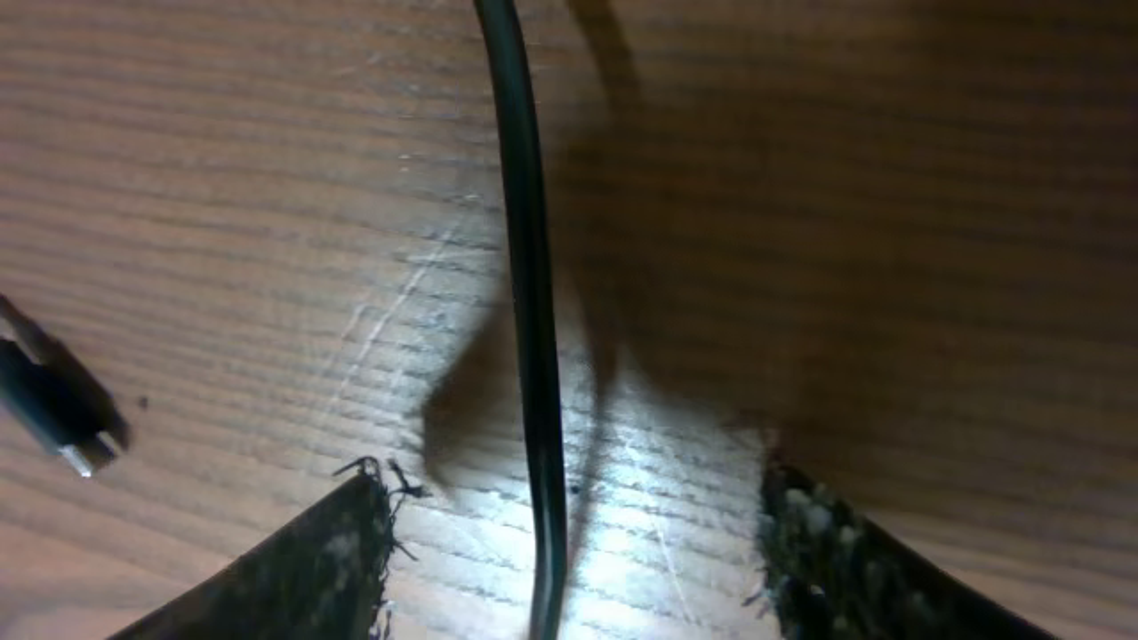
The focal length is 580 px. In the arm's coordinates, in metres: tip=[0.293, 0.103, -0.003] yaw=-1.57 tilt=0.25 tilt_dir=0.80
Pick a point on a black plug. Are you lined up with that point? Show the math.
Black plug: pixel (57, 400)
Going straight down, the gripper lands at: (572, 498)
Error right in the picture ≈ -0.107 m
Error up in the picture ≈ 0.010 m
Picture right, in the arm's axes = (cos(yaw), sin(yaw)) = (cos(-1.57), sin(-1.57)) = (0.001, -1.000)
Picture up, in the arm's axes = (-sin(yaw), cos(yaw)) = (1.000, 0.001)
Move = error right * picture right + error up * picture up = -0.107 * (0.001, -1.000) + 0.010 * (1.000, 0.001) = (0.010, 0.107) m
Goal = tip + move = (0.293, 0.103) + (0.010, 0.107) = (0.303, 0.210) m
Length of the move = sqrt(0.010^2 + 0.107^2) = 0.107 m
Lined up (within 0.02 m)? 0.107 >= 0.02, so no
